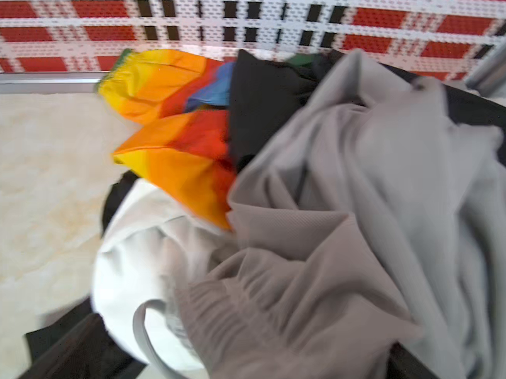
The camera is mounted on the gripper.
I want to know the distance between the gripper fingertips and the white garment at (159, 245). A rough figure will do. Reply in plain English.

The Euclidean distance from the gripper fingertips to the white garment at (159, 245) is 13cm.

